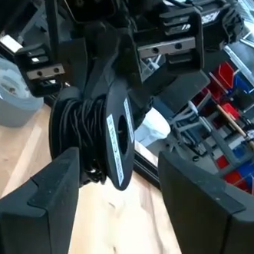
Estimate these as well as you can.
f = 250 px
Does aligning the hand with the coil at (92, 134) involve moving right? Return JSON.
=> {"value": false}
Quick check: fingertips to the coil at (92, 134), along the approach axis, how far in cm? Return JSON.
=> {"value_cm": 2.6}
